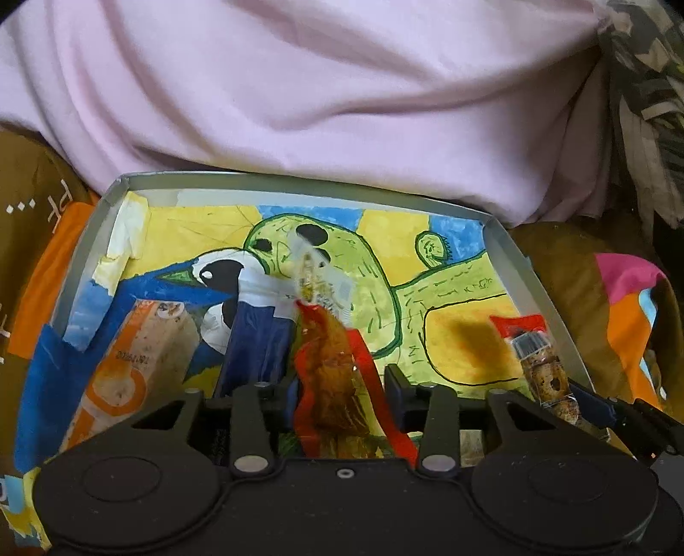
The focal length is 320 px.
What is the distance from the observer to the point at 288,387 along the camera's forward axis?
0.109 m

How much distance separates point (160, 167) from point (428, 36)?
0.810ft

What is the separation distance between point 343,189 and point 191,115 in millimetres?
138

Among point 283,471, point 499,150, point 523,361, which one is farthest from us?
point 499,150

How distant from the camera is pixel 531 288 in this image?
10.21 inches

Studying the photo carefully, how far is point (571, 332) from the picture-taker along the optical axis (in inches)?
8.68

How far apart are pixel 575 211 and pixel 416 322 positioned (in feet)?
0.959

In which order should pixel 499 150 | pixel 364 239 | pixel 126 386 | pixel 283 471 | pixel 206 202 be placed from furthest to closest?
1. pixel 499 150
2. pixel 364 239
3. pixel 206 202
4. pixel 126 386
5. pixel 283 471

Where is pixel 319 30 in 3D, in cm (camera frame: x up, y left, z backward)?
(19.8, 1.9, -17.9)

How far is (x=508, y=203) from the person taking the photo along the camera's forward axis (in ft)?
0.980

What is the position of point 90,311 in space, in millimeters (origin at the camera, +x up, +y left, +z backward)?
(-10, 147, -141)

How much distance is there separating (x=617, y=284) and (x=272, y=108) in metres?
0.326

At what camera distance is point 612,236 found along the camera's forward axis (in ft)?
1.025

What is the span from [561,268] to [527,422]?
9.25 inches

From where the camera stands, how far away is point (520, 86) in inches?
10.11

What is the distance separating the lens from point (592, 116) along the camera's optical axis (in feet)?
0.919

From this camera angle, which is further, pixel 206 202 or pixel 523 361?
pixel 206 202

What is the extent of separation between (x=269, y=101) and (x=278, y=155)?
4.4 centimetres

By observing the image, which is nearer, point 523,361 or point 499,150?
point 523,361

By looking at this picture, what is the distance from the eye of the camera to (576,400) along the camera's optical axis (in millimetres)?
161

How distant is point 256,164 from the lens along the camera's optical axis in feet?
0.720

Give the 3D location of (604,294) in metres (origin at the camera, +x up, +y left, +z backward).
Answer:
(-0.001, -0.229, -0.213)

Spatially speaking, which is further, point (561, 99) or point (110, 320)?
point (561, 99)
